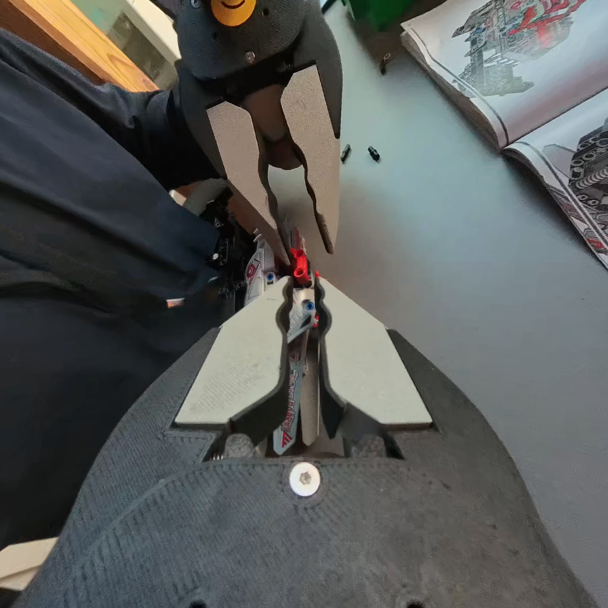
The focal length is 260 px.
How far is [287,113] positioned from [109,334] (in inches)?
8.59

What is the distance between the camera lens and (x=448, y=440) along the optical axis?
0.060 metres

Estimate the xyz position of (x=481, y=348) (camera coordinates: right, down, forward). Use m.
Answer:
(0.100, 0.025, 0.144)

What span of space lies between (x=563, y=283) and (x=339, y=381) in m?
0.142

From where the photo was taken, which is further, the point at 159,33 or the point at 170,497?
the point at 159,33

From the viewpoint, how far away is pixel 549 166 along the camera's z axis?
14.1cm

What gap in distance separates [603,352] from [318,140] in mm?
176

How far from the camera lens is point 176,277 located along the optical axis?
27.3cm

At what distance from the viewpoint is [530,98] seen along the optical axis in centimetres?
16.0

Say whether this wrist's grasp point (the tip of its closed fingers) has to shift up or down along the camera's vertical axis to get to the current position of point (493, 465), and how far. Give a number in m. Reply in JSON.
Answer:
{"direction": "down", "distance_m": 0.049}

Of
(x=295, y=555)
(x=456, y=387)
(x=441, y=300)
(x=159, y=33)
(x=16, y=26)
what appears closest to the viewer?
(x=295, y=555)

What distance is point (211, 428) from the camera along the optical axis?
0.207ft

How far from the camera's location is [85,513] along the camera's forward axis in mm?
48

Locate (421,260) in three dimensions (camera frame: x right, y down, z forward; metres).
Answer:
(0.083, -0.031, 0.181)

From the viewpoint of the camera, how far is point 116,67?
2.254 ft

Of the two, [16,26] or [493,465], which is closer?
[493,465]

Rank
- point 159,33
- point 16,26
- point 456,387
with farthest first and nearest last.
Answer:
point 159,33, point 16,26, point 456,387

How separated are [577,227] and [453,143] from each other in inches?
4.26

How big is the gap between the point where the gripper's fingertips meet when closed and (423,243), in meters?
0.096

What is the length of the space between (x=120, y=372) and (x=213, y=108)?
0.694 feet

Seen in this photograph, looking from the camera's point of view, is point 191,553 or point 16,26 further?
point 16,26

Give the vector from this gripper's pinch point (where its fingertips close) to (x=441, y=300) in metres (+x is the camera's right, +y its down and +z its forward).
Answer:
(0.089, 0.011, 0.012)

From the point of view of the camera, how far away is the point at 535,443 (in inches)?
4.72

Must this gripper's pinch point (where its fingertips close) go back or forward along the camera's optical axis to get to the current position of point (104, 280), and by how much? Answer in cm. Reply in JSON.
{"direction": "forward", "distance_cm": 7.0}

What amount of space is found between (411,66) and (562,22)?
117 mm

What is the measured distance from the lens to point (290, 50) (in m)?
0.141

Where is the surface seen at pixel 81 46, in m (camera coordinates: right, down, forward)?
(-0.537, -0.623, 0.616)
